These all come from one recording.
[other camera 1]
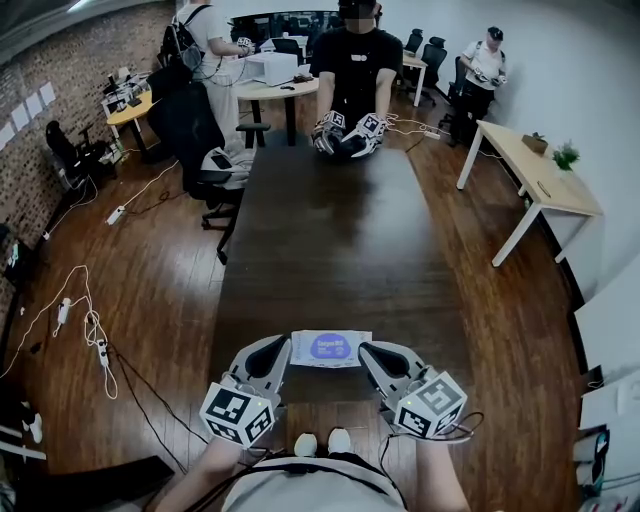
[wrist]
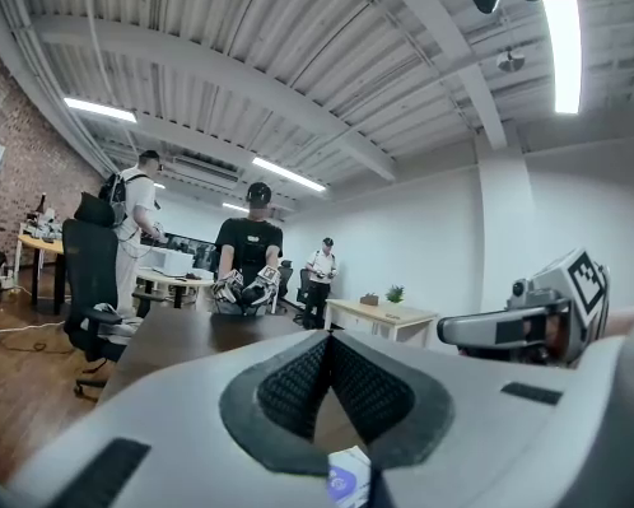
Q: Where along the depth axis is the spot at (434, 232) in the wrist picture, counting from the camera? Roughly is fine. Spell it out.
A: Two hundred twenty-one centimetres.
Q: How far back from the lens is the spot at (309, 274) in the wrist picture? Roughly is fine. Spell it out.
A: Three hundred forty-seven centimetres.
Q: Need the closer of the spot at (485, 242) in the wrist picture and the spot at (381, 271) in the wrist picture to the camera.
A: The spot at (485, 242) in the wrist picture.
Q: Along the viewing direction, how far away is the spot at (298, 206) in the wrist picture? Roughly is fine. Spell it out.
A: Five hundred fifteen centimetres.
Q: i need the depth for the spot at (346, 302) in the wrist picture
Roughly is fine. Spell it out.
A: Two hundred thirty-four centimetres.
